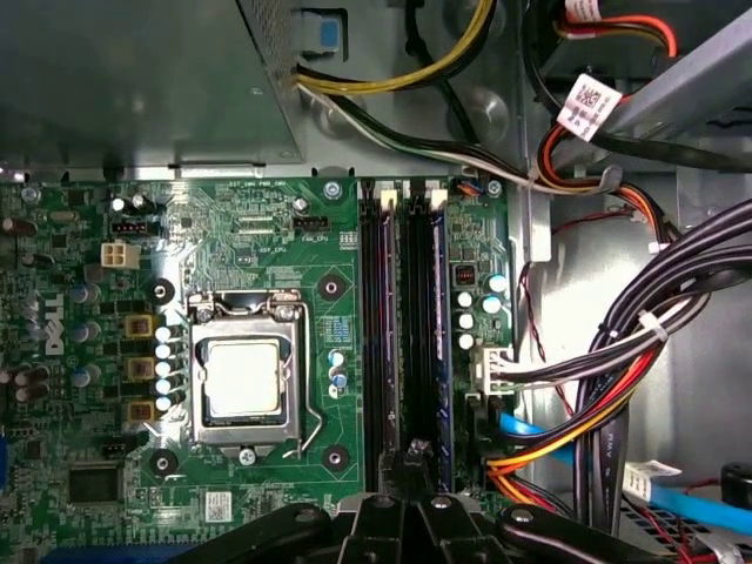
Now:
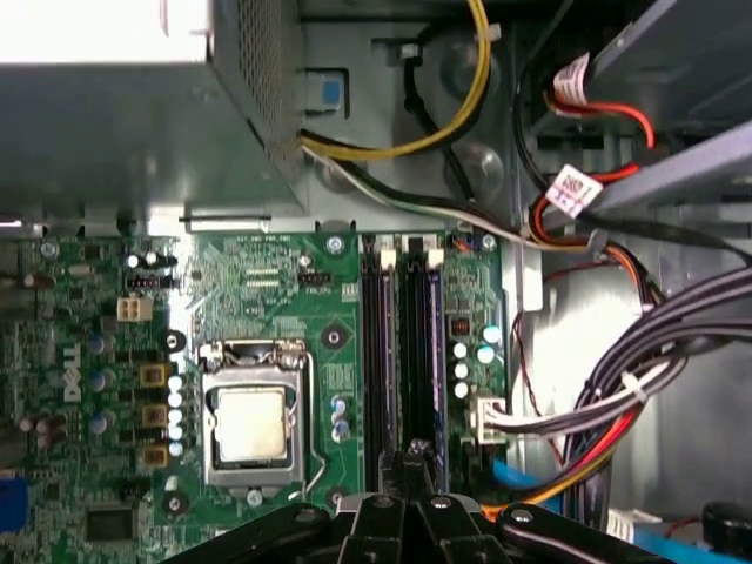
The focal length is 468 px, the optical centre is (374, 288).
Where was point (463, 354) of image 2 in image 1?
[468, 303]
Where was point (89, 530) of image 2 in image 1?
[72, 490]
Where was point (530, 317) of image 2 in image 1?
[538, 272]
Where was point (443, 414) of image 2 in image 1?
[447, 365]
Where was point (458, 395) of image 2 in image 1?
[463, 346]
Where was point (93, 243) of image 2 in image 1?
[77, 188]
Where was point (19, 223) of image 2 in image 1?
[1, 170]
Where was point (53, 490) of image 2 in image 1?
[34, 448]
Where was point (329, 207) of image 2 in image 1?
[327, 154]
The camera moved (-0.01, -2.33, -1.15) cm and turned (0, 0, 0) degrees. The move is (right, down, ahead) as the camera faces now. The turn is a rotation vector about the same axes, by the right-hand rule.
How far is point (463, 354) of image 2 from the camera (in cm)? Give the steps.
In image 1: (468, 303)
Lens distortion: small
Corrected for the turn = (468, 303) rotated by (0, 0, 0) degrees = (468, 303)
Disparity in y = 303 - 354 = -51 px
Pixels from centre = 303 - 288 = 15 px
Depth = (focal length * move down - pixels from centre * move ahead) / disparity = (468 * (-2.33) - 15 * (-1.15)) / (-51) = (-1090.44 - (-17.25)) / (-51) = -1073.19 / (-51) = 21.0 cm
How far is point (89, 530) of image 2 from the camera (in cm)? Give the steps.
In image 1: (72, 490)
Lens distortion: small
Corrected for the turn = (72, 490) rotated by (0, 0, 0) degrees = (72, 490)
Disparity in y = 490 - 530 = -40 px
Pixels from centre = 490 - 288 = 202 px
Depth = (focal length * move down - pixels from centre * move ahead) / disparity = (468 * (-2.33) - 202 * (-1.15)) / (-40) = (-1090.44 - (-232.3)) / (-40) = -858.14 / (-40) = 21.5 cm
